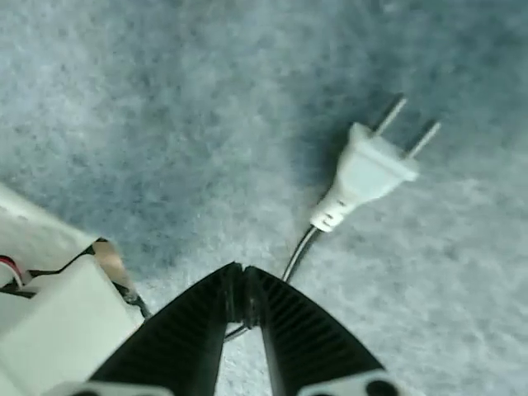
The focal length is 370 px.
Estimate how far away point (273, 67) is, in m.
0.119
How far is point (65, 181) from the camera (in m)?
0.161
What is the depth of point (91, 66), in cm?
13.3
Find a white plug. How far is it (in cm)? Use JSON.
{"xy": [373, 167], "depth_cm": 12.4}
